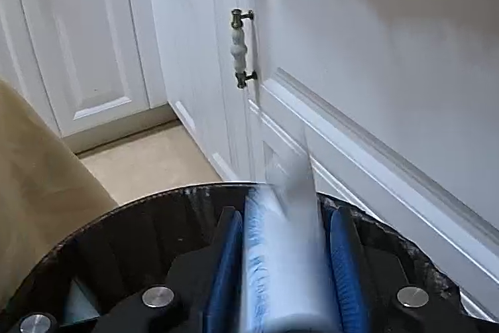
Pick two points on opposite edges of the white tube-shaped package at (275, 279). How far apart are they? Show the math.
Real size ≈ 2.2 cm
Edges: (241, 287), (329, 269)
Size in pixels = √((329 - 241)² + (287 - 269)²) = 90 px
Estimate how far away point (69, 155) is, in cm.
37.9
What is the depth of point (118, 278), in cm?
26.9
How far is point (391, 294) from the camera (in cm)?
8.2
